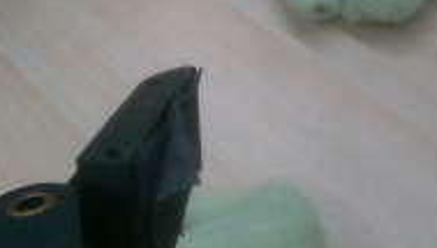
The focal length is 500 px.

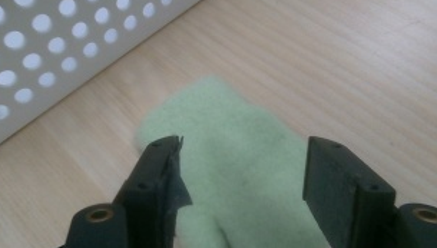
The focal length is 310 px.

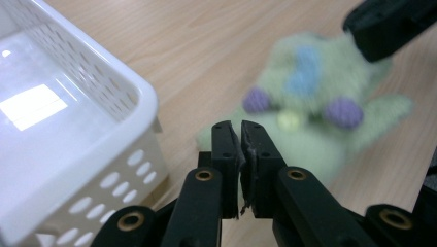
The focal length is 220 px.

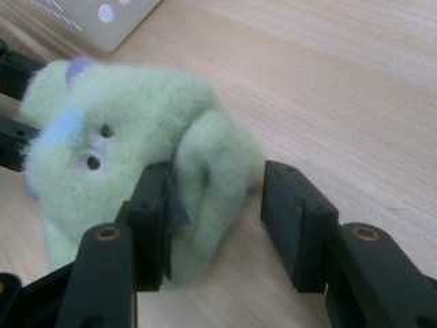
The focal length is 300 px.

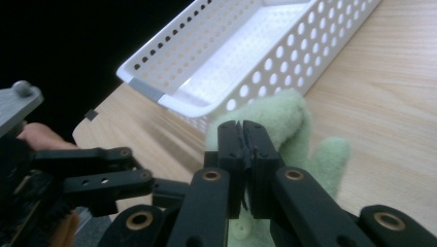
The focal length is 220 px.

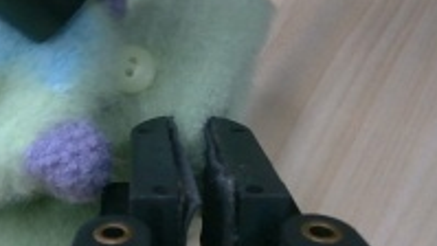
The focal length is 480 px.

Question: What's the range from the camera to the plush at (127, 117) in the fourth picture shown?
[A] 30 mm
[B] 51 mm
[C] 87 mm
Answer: [C] 87 mm

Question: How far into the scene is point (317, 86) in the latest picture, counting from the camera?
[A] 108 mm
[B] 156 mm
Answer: [B] 156 mm

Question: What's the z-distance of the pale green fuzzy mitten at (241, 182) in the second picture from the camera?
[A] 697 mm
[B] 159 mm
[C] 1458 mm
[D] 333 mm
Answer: [B] 159 mm

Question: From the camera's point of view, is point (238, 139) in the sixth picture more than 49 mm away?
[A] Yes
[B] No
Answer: [A] Yes

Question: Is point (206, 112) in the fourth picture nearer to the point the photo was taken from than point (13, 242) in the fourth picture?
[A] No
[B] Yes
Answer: [B] Yes

